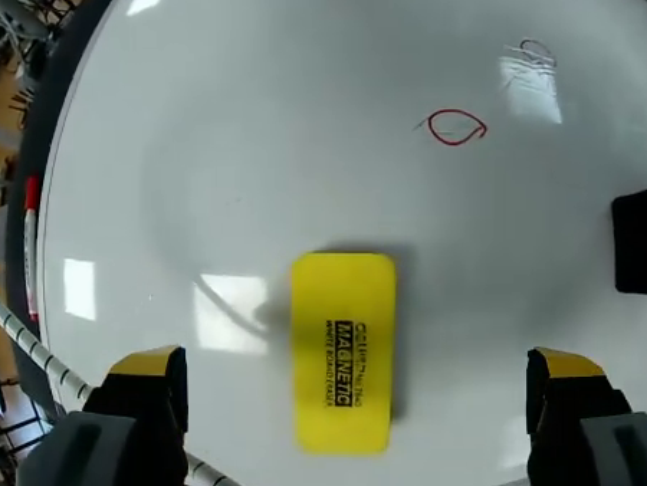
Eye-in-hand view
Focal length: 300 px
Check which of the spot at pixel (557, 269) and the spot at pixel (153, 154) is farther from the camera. The spot at pixel (153, 154).
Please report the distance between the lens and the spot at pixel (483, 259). 15.6 centimetres.
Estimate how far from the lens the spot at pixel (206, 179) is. 17.8 centimetres.
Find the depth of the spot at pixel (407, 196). 16.3 centimetres.
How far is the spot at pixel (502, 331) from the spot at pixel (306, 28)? 24.2 centimetres.
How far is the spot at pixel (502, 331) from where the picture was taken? 15.2 centimetres.
